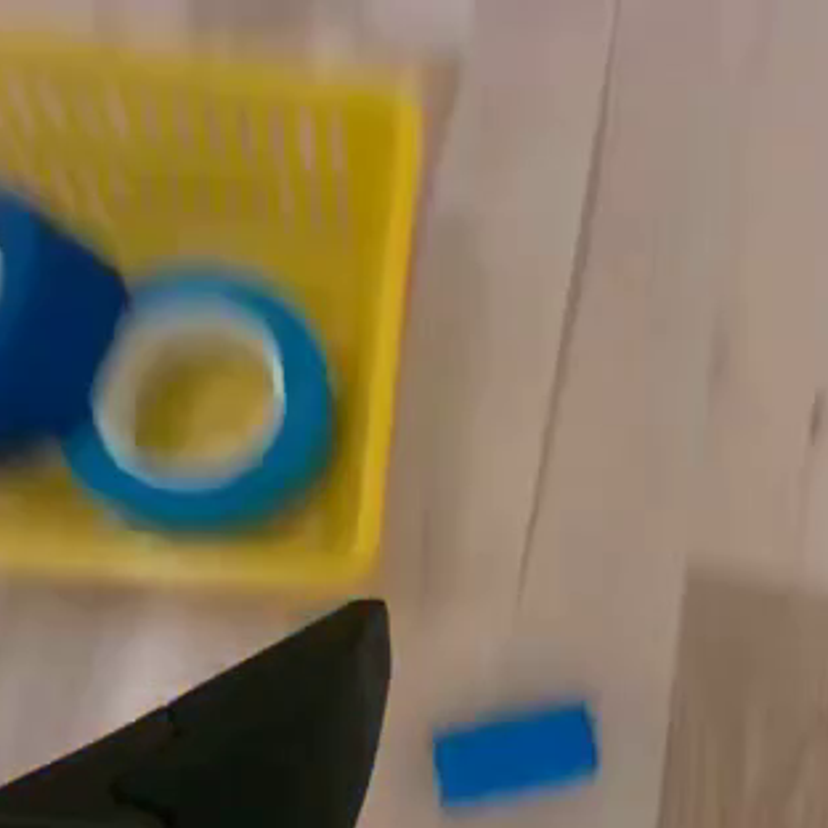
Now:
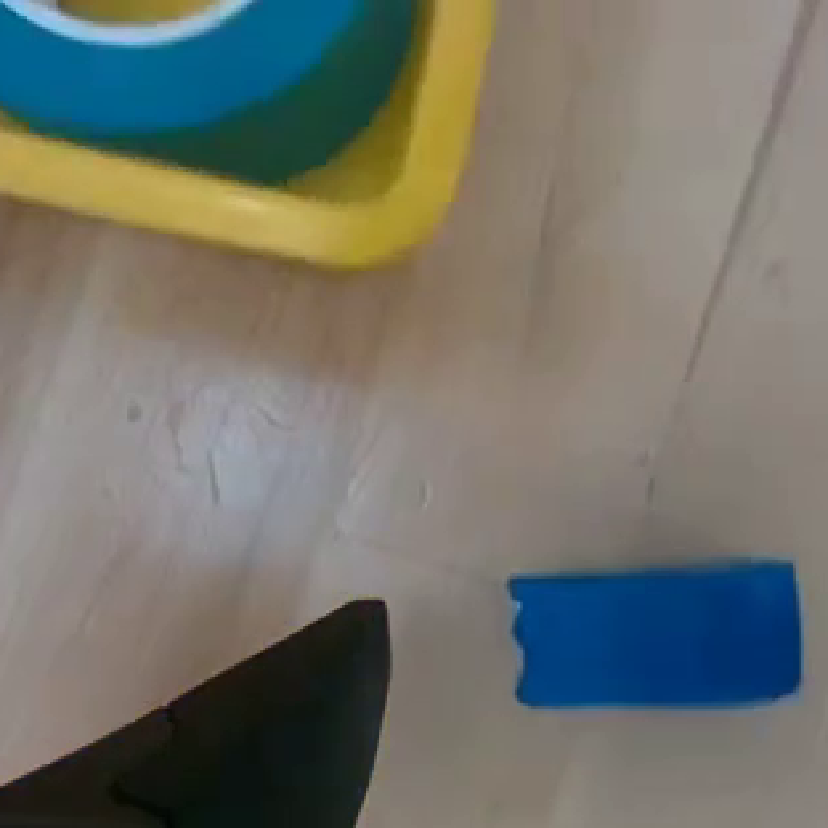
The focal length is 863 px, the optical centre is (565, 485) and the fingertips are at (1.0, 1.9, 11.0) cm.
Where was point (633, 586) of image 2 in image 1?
[498, 731]
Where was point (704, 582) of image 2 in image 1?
[534, 722]
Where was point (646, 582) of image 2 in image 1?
[505, 728]
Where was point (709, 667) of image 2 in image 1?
[544, 765]
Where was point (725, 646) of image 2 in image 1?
[551, 751]
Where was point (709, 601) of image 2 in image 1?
[539, 731]
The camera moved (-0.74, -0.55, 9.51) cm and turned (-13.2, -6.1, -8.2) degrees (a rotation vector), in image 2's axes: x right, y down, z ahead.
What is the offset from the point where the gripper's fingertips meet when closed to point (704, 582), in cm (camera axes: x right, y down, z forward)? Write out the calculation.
In image 1: (534, 722)
Lens distortion: small
Without the rotation = (534, 722) rotated by (13.2, 6.1, 8.2) degrees = (607, 518)
Parallax in x = 607 - 704 = -97 px
Pixels from centre = 607 - 565 = 42 px
Depth = (focal length × move right - pixels from centre × move ahead) / parallax = (863 × (-0.74) - 42 × 9.51) / (-97) = (-638.62 - 399.42) / (-97) = -1038.04 / (-97) = 10.7 cm
Right of the camera = (x - centre x) × depth / focal length = (704 - 565) × 10.7 / 863 = 1.7 cm
Down from the camera = (y - centre y) × depth / focal length = (582 - 485) × 10.7 / 863 = 1.2 cm
Offset = (right, down, depth) - fingertips = (1.7, 1.2, 10.7) - (1.0, 1.9, 11.0) = (0.7, -0.7, -0.3) cm
Between the fingers? yes
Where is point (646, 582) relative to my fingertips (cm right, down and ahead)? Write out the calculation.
In image 1: (505, 728)
Lens distortion: small
Without the rotation = (505, 728) rotated by (13.2, 6.1, 8.2) degrees = (579, 519)
Parallax in x = 579 - 646 = -67 px
Pixels from centre = 579 - 565 = 14 px
Depth = (focal length × move right - pixels from centre × move ahead) / parallax = (863 × (-0.74) - 14 × 9.51) / (-67) = (-638.62 - 133.14) / (-67) = -771.76 / (-67) = 11.5 cm
Right of the camera = (x - centre x) × depth / focal length = (646 - 565) × 11.5 / 863 = 1.1 cm
Down from the camera = (y - centre y) × depth / focal length = (582 - 485) × 11.5 / 863 = 1.3 cm
Offset = (right, down, depth) - fingertips = (1.1, 1.3, 11.5) - (1.0, 1.9, 11.0) = (0.1, -0.6, 0.5) cm
Between the fingers? maybe
